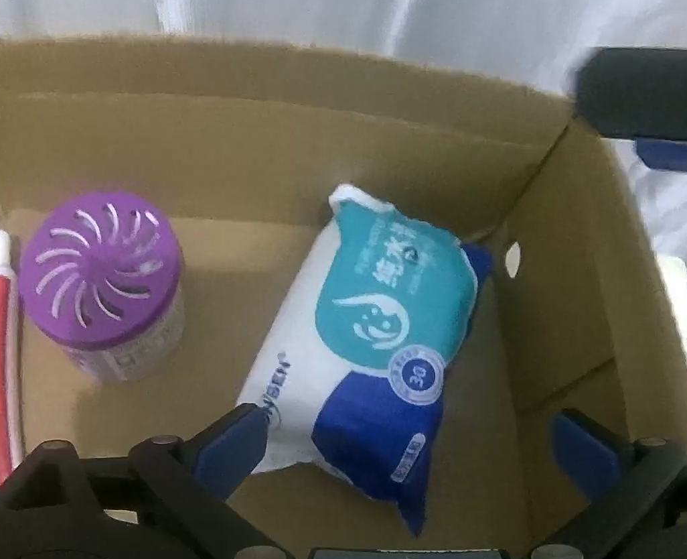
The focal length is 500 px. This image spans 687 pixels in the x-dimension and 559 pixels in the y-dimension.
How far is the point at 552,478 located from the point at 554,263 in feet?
0.32

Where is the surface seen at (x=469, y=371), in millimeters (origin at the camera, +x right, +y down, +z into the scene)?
(62, 46, 247)

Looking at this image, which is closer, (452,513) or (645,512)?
(645,512)

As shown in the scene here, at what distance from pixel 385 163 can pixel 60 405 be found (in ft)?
0.63

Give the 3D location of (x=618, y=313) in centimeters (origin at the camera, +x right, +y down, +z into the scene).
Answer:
(10.4, 1.2, 17.4)

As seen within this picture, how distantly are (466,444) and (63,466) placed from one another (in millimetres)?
189

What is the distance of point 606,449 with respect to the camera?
9.7 centimetres

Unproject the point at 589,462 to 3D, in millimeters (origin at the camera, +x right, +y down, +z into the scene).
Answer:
(57, 43, 104)

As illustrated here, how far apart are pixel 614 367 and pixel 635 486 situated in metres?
0.11

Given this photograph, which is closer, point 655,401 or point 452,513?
point 655,401

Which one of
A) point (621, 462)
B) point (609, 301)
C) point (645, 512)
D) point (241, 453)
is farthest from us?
point (609, 301)

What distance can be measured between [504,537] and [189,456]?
17.0 centimetres

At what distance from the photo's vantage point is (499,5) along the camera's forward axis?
1.156ft

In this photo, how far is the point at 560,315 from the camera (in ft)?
0.69

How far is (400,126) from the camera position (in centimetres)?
22.4

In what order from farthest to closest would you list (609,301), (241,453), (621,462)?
(609,301) → (241,453) → (621,462)

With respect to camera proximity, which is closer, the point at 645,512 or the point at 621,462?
the point at 645,512

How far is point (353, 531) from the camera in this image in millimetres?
200

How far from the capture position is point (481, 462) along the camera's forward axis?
224 millimetres

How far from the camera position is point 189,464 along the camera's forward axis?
100mm

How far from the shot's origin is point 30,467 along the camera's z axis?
3.17 inches

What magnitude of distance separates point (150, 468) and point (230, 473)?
34 mm

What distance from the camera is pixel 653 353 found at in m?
0.15
